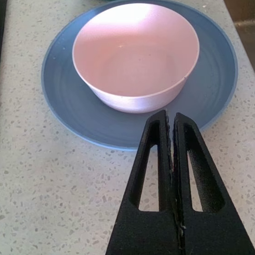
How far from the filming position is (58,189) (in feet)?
0.856

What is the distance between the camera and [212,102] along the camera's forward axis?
0.890 ft

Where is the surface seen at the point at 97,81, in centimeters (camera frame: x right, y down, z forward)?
(-2.8, -4.2, 28.0)

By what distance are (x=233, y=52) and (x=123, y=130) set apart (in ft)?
0.429

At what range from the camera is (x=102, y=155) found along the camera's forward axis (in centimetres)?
27.4

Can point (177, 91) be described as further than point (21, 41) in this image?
No

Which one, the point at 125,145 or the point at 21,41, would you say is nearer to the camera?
the point at 125,145

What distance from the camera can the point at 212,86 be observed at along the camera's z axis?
0.280 m

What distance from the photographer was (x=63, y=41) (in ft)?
1.033

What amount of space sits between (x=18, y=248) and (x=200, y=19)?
0.284 m

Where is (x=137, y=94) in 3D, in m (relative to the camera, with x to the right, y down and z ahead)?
(0.010, -0.031, 0.279)

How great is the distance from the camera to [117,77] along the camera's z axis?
289mm

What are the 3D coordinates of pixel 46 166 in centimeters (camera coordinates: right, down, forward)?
(-7.3, 3.5, 27.3)

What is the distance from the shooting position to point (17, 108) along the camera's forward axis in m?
0.307

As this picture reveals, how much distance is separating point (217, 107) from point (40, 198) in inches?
6.92

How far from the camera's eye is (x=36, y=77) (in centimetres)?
32.5

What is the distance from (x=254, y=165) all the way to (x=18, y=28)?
1.010 feet

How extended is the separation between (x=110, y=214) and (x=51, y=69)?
0.151 meters

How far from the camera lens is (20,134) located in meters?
0.291

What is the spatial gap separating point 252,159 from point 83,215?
15.4 cm
